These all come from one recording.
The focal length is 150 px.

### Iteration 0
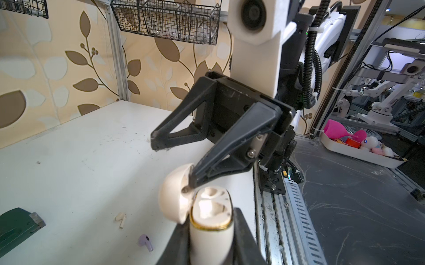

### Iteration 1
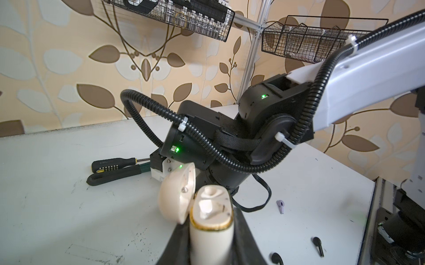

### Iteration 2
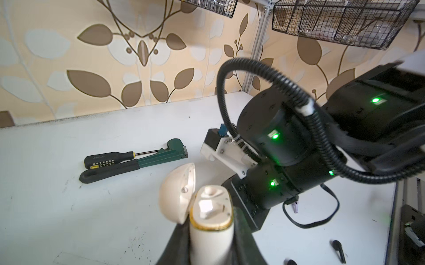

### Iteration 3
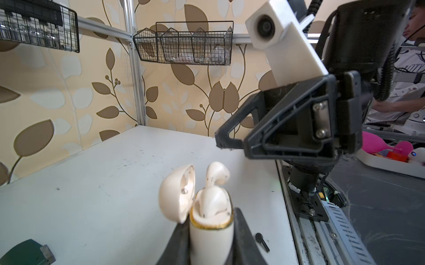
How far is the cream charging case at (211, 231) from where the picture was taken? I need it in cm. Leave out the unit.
7
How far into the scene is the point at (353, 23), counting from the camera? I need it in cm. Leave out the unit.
16
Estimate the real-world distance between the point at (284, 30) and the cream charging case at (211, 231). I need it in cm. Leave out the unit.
17
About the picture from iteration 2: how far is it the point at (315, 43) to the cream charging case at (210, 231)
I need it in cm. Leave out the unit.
81
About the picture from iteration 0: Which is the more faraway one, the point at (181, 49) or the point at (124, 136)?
point at (181, 49)
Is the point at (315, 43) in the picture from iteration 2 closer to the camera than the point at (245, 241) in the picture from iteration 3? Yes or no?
no
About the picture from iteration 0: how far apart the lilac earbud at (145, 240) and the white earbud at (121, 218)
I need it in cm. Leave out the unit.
7
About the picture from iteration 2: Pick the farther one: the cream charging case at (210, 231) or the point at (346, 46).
point at (346, 46)
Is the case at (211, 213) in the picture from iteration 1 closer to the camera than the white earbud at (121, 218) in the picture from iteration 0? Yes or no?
yes
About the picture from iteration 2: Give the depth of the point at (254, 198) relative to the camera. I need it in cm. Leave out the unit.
21
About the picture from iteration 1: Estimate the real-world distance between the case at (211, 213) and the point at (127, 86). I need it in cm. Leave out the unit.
60
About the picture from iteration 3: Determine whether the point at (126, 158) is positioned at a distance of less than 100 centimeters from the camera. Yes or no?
yes
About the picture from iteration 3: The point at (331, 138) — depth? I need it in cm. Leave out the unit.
14
